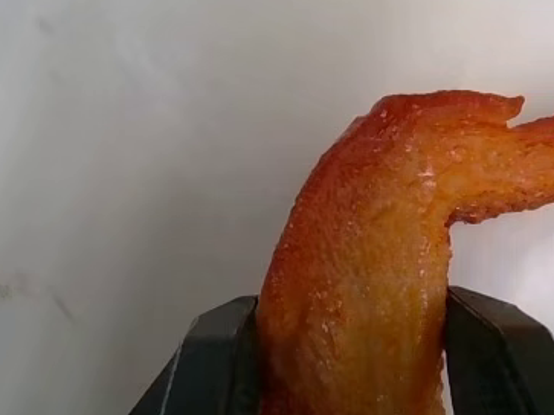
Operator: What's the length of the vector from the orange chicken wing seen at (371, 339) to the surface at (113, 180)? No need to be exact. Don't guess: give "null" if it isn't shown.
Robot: 3 inches
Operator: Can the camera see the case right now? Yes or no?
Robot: No
